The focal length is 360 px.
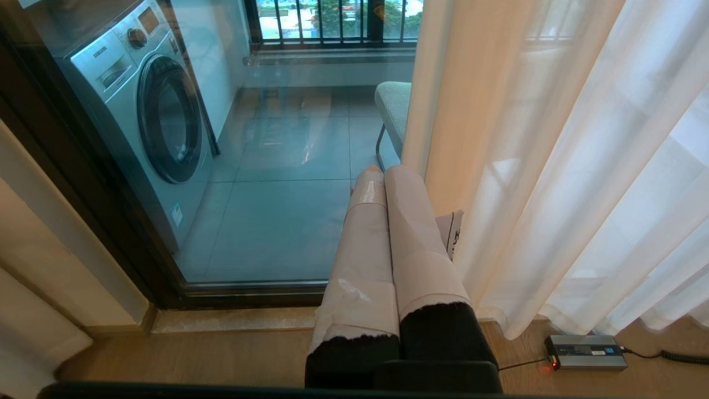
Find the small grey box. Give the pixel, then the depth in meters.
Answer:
[587, 351], 1.183 meters

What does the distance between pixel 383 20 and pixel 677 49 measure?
467 mm

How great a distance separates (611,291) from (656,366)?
41.5 cm

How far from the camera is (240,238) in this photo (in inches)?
43.38

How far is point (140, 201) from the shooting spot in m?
0.973

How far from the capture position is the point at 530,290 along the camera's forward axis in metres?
1.055

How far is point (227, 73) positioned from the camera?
0.715 meters

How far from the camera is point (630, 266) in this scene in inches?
36.94

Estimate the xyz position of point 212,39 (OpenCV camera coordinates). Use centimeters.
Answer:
(-27.0, -31.1, 66.8)

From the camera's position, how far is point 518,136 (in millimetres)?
638

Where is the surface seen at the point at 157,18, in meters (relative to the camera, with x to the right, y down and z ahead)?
(-0.361, -0.338, 0.642)

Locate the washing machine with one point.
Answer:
[139,117]

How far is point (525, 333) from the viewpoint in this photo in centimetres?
128.0

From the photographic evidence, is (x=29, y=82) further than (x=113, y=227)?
No

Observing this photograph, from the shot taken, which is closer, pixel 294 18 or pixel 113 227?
pixel 294 18

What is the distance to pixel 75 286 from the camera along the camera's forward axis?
1035 millimetres

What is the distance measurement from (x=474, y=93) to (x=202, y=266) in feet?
3.453

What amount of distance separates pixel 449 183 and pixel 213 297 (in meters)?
1.000
